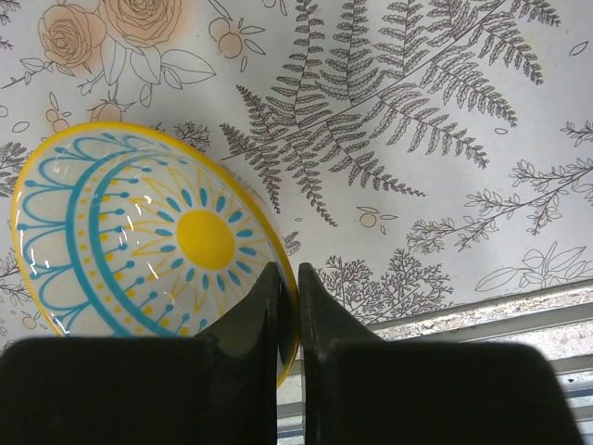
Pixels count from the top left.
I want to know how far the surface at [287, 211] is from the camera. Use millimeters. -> 176
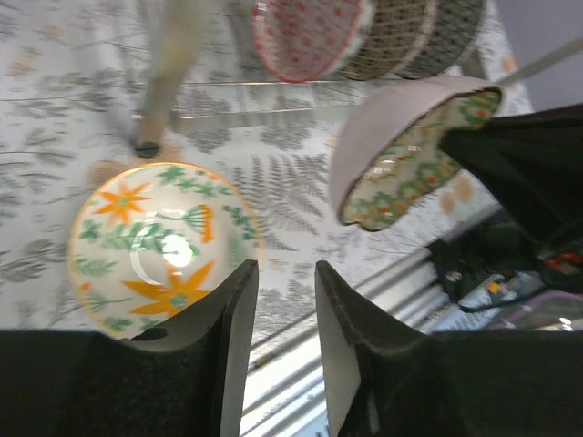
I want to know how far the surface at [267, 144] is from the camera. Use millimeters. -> 351
